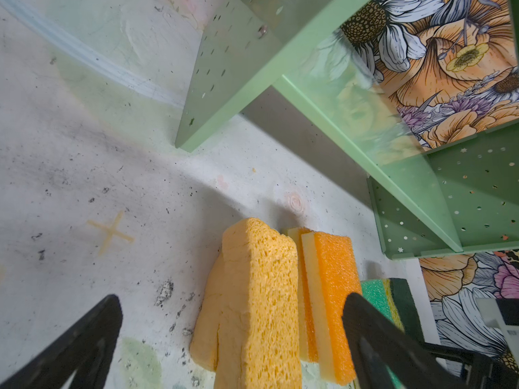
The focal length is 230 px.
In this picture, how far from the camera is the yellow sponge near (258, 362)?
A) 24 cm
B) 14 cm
B
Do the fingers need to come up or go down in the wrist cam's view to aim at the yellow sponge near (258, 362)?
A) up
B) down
B
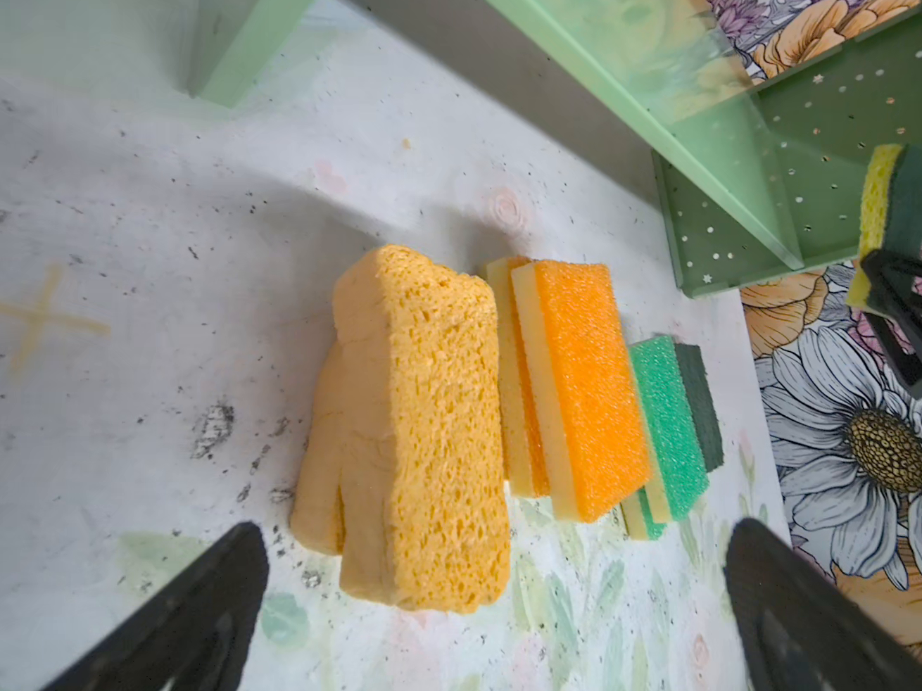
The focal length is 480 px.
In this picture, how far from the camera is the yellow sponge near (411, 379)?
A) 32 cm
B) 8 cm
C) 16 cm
C
